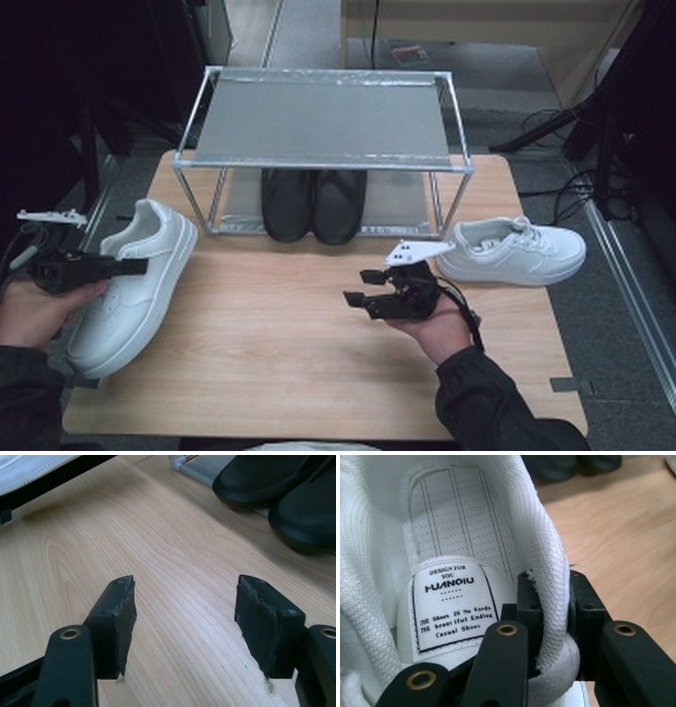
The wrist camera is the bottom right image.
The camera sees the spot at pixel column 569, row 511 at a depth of 33 centimeters.
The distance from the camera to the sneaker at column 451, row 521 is 16 centimeters.
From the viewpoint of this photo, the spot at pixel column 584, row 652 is 8 centimeters away.
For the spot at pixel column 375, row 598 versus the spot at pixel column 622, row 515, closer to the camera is the spot at pixel column 375, row 598.
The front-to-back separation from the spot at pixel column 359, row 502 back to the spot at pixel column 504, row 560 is 4 centimeters.
